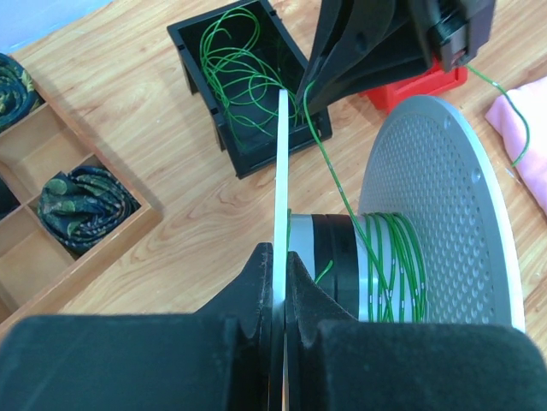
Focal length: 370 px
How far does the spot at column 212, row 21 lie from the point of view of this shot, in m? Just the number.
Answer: 0.421
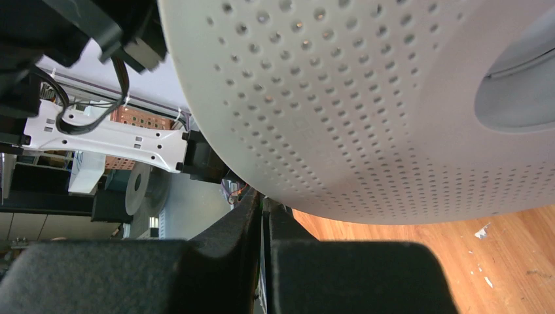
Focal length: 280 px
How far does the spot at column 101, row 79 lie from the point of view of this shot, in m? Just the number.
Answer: 0.669
